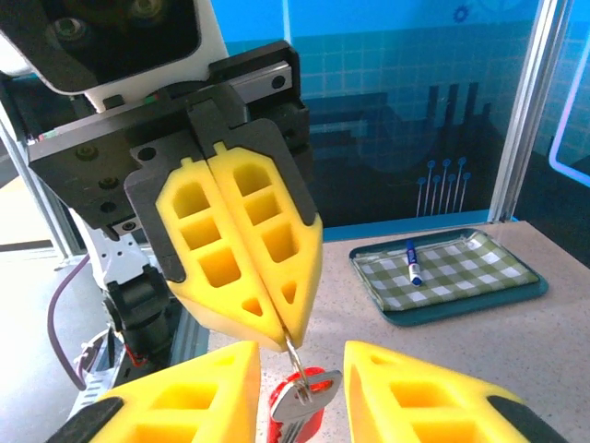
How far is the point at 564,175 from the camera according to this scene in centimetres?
70.9

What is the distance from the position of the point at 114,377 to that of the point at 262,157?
1.755ft

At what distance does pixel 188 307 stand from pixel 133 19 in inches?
3.17

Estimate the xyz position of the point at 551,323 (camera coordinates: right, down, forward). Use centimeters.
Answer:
(40.2, 15.5, 56.3)

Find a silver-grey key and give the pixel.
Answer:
(314, 390)

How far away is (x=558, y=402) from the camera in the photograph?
45.2cm

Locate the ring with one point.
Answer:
[295, 356]

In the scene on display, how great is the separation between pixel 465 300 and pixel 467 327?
0.055 m

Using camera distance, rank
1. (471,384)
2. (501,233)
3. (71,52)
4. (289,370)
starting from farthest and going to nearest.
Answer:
(501,233)
(289,370)
(71,52)
(471,384)

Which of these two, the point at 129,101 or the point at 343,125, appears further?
the point at 343,125

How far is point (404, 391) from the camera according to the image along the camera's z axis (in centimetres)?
7.2

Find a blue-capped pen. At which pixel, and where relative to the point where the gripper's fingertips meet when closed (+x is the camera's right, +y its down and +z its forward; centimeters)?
(413, 261), offset (21.9, 3.4, 58.5)

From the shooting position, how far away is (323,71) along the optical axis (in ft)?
2.258

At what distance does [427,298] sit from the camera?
0.612m

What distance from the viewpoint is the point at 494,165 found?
840 mm

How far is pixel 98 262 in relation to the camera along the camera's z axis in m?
0.454

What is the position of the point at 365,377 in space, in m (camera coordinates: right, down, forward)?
(0.014, 0.030, 0.071)

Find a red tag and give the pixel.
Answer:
(312, 424)

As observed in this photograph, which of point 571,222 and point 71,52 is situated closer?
point 71,52

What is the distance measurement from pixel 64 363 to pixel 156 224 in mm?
420

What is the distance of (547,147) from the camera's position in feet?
2.437
